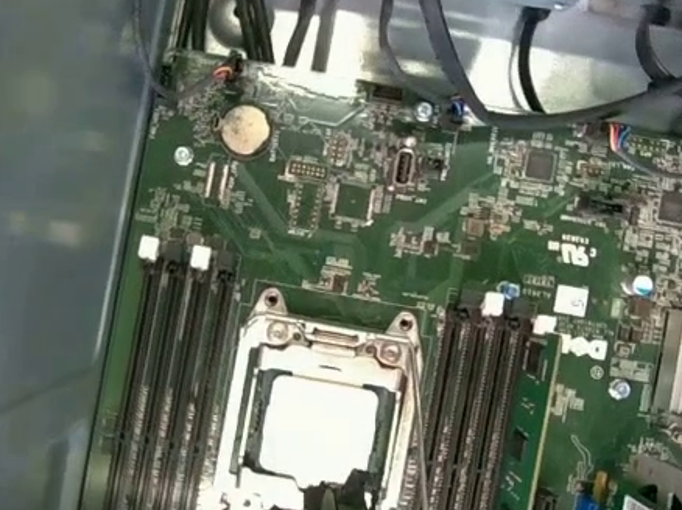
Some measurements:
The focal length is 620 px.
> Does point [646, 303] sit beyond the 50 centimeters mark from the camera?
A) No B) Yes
A
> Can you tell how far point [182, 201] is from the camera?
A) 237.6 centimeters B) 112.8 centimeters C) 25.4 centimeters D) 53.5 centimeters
C
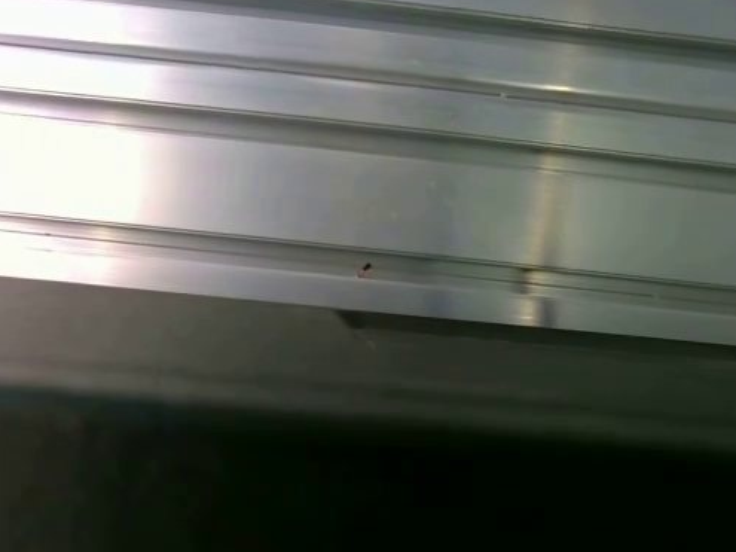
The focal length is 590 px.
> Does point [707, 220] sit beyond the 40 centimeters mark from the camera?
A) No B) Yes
A
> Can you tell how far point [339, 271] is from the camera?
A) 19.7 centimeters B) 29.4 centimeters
A
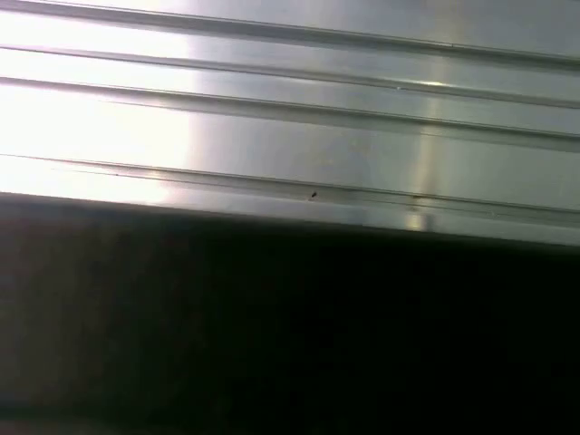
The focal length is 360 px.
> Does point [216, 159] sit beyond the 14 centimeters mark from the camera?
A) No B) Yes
B
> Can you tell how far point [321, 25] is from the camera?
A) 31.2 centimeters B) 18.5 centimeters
B
